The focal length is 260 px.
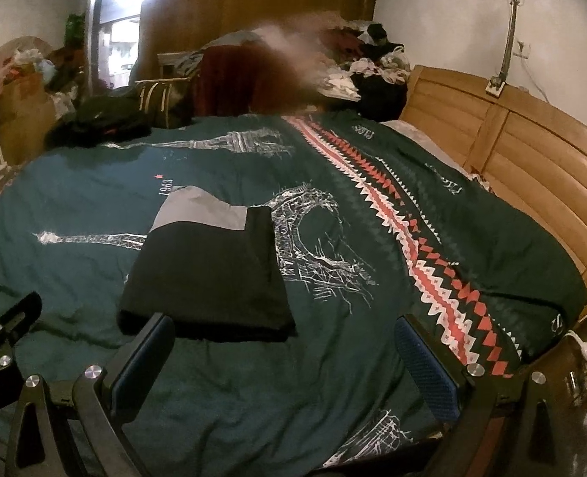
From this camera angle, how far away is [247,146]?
856mm

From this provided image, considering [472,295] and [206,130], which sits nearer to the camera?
[472,295]

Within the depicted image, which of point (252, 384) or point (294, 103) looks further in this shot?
point (294, 103)

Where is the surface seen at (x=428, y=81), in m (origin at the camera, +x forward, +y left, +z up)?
(1.036, -0.709, 0.816)

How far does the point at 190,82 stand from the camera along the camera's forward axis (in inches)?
35.99

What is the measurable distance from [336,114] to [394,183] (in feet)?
2.627

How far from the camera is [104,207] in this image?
0.496 metres

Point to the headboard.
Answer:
(542, 171)

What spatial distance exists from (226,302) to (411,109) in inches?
53.38

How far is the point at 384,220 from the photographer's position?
1.880 feet

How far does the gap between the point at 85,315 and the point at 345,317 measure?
40.5 cm

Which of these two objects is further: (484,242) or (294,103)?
(294,103)

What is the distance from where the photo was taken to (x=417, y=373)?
86mm

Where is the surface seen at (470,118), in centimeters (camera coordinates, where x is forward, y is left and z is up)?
(81.5, -74.1, 50.3)

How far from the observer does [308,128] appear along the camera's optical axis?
1.071m

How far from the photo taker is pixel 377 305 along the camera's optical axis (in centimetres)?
39.3

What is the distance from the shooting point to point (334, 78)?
1.309m

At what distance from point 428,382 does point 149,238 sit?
47.2 centimetres
